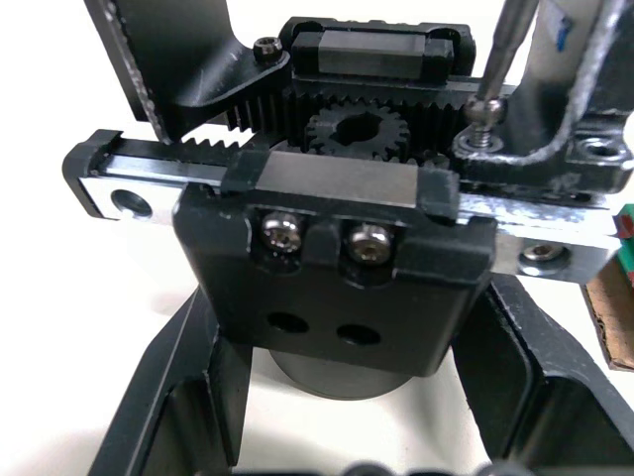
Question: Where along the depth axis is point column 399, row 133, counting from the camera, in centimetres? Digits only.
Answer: 5.8

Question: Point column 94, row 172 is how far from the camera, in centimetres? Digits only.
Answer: 5.7

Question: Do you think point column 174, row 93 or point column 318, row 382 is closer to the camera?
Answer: point column 174, row 93

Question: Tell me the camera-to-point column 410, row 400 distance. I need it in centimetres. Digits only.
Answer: 9.0

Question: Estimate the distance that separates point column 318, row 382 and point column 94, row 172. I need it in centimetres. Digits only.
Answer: 5.7

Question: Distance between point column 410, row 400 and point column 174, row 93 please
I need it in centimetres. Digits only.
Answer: 8.0

